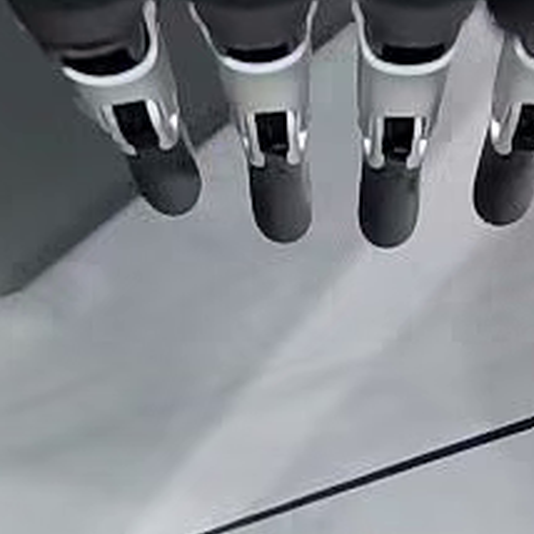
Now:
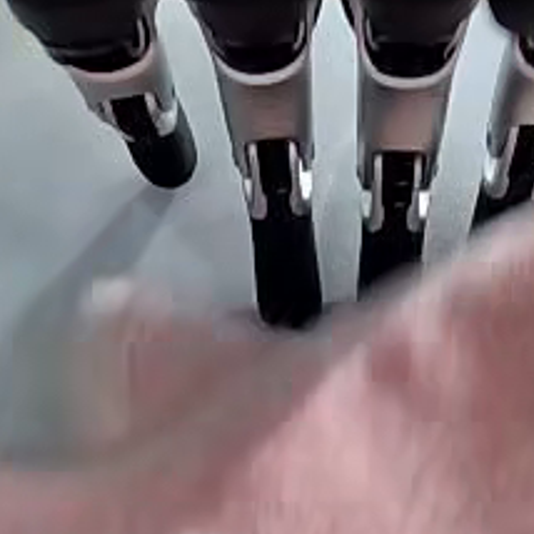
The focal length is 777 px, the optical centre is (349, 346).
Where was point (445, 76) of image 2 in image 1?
on the gripper
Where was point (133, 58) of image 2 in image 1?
on the gripper
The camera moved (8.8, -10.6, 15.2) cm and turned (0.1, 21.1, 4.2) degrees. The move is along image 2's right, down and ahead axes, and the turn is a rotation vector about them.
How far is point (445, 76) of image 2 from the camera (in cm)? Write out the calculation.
Same point in image 1: it moves with the camera, so can't triangulate
Estimated depth ~ 12.1 cm
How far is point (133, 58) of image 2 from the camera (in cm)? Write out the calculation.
Same point in image 1: it moves with the camera, so can't triangulate
Estimated depth ~ 12.7 cm
